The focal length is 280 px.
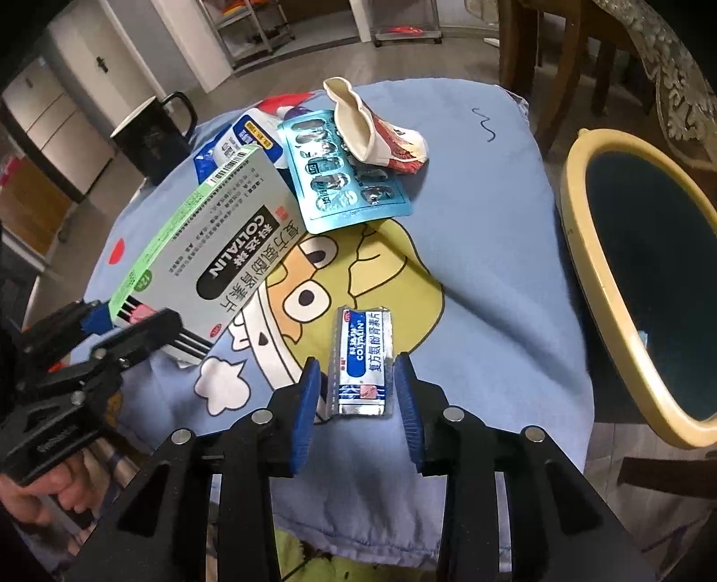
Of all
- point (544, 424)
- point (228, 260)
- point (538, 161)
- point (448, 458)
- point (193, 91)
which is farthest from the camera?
point (193, 91)

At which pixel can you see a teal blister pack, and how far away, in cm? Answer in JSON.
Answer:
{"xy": [345, 174], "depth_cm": 15.7}

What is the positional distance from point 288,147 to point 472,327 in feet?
0.513

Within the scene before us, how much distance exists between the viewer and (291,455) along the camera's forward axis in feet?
0.213

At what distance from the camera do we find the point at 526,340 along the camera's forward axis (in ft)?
0.388

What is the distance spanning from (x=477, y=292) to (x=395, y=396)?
0.221ft

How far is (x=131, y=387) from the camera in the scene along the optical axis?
0.159 m

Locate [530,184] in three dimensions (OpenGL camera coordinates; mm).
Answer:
(123, 80, -159)

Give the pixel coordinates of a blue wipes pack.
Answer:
[237, 143]

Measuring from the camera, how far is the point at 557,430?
9.8 centimetres

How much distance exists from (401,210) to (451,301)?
0.211 feet

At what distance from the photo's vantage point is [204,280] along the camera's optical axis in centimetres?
14.1

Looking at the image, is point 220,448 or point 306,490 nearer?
point 220,448

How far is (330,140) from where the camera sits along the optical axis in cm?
16.0

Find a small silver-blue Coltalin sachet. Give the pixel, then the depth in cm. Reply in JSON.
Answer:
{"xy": [363, 362], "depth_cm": 13.0}

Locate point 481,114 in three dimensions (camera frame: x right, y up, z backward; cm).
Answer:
(11.3, 16.8, -19.7)

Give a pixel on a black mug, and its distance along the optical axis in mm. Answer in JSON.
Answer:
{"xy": [152, 139], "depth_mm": 233}

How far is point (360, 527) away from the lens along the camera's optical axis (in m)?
0.099

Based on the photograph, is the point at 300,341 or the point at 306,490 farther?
the point at 300,341

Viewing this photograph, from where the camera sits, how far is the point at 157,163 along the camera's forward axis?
0.263 metres

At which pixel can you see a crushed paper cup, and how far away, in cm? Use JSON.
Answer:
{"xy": [372, 130], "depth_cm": 12.9}

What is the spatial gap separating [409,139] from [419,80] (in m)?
0.156
